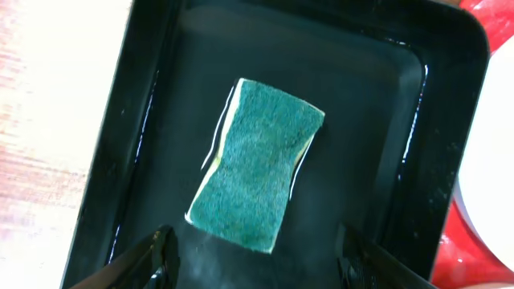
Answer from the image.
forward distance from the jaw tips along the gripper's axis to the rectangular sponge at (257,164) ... 0.054 metres
